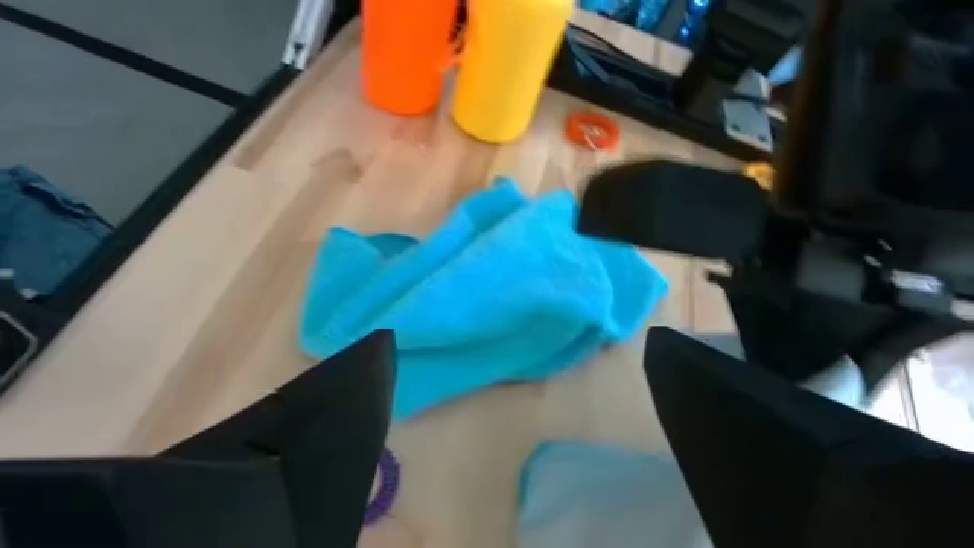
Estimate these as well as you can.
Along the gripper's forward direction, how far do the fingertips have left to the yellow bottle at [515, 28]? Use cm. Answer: 29.5
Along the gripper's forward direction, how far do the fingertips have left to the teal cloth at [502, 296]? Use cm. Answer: 17.5
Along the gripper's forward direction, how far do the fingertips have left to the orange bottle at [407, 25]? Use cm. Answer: 31.1
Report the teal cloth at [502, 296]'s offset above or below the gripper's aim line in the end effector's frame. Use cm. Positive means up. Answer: -6.2
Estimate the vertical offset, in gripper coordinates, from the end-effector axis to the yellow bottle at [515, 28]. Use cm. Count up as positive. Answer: 9.4
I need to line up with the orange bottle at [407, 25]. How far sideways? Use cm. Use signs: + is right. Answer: -6.9
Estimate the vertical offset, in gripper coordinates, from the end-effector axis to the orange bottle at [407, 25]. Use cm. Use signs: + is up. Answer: 9.8
